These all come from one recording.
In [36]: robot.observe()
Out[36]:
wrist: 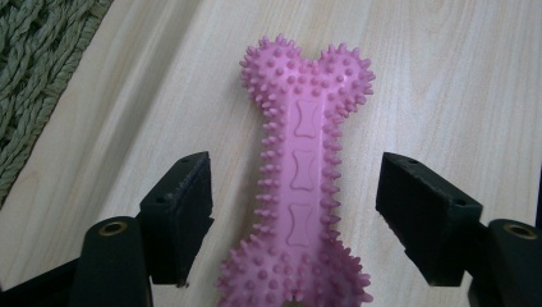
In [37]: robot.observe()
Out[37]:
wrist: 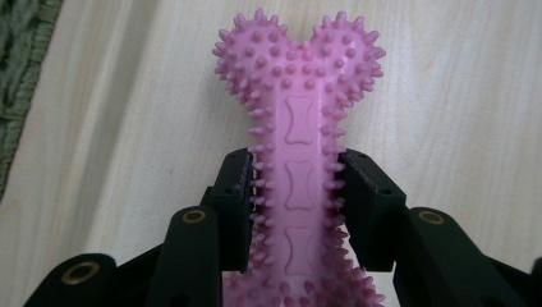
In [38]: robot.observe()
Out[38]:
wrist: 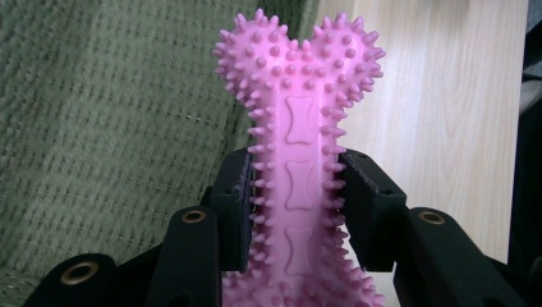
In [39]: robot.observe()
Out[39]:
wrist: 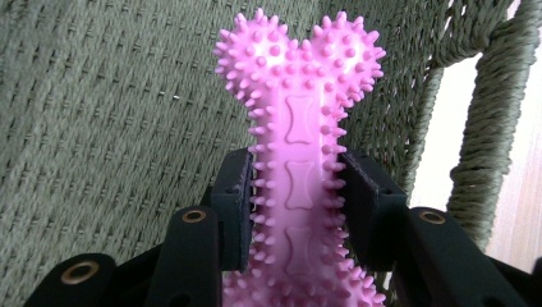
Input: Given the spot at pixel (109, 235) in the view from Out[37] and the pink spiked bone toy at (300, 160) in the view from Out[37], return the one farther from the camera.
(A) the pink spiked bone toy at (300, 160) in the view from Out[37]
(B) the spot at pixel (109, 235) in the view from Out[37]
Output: B
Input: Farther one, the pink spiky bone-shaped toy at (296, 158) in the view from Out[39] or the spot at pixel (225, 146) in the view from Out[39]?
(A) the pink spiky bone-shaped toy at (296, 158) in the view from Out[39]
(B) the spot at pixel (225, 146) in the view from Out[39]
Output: B
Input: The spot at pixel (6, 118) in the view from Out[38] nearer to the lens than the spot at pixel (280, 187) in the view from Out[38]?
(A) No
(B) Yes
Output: A
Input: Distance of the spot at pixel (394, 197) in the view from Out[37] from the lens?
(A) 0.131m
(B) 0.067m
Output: B
